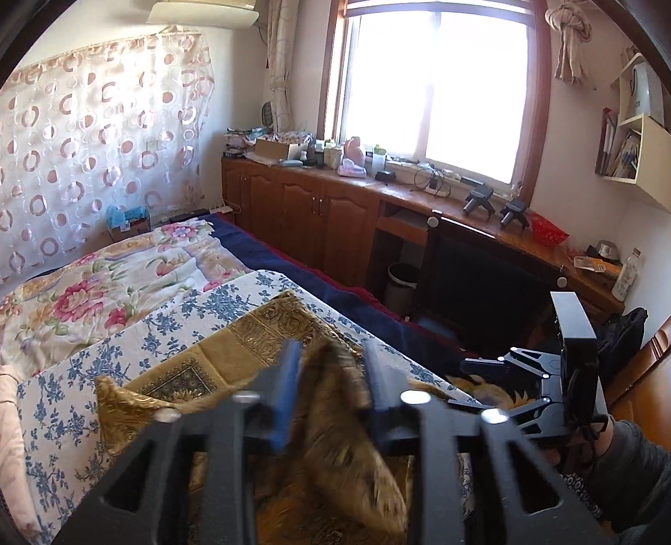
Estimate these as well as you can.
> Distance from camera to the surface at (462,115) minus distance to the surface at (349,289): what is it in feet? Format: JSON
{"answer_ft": 1.0}
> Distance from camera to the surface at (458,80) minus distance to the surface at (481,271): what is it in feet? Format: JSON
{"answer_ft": 1.4}
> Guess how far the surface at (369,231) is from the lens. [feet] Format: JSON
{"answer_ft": 4.4}
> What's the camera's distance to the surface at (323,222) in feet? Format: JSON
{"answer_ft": 4.9}
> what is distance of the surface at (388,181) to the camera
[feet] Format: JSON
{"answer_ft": 4.7}
